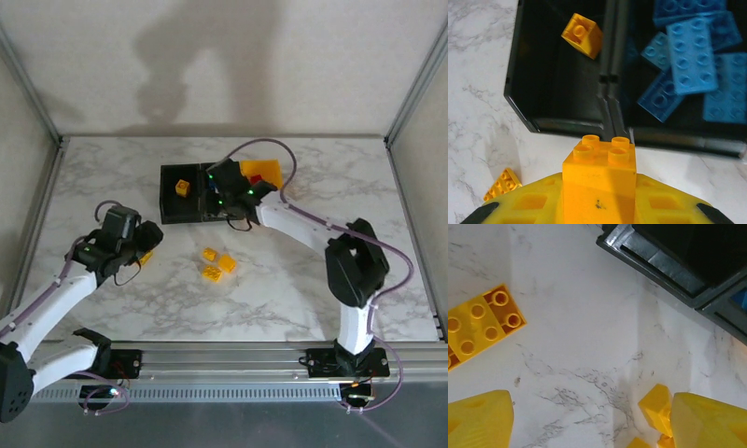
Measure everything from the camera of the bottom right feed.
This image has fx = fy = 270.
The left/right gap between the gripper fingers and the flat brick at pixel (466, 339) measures 3.0 inches to the left.
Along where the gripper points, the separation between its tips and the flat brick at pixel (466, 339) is 2.6 inches.
